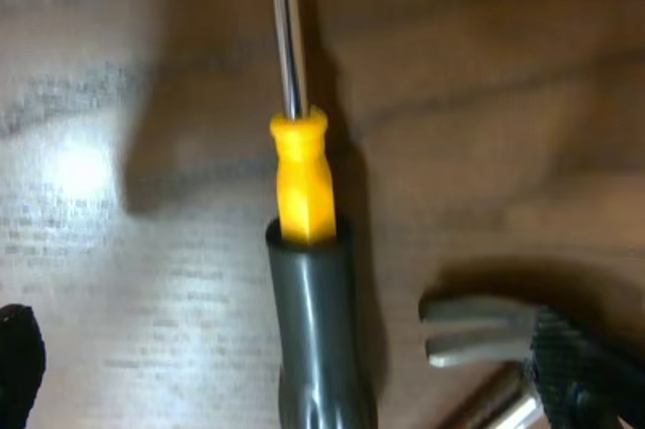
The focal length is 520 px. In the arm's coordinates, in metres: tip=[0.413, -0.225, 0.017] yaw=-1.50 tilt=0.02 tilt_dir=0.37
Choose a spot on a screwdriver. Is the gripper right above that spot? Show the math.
Screwdriver: at (325, 399)
Spot straight below the gripper: (276, 300)
Gap right in the picture: about 0.011 m
Gap up in the picture: about -0.025 m
Picture right, in the arm's axes = (cos(yaw), sin(yaw)) = (cos(-1.50), sin(-1.50)) = (0.071, -0.997)
Picture up, in the arm's axes = (-sin(yaw), cos(yaw)) = (0.997, 0.071)
Move = gap right * picture right + gap up * picture up = 0.011 * (0.071, -0.997) + (-0.025) * (0.997, 0.071) = (-0.024, -0.013) m
Goal = tip + move = (0.413, -0.225) + (-0.024, -0.013) = (0.389, -0.238) m
Length of the move = sqrt((-0.024)^2 + (-0.013)^2) = 0.027 m
Lined up (within 0.02 m)? 0.027 >= 0.02, so no
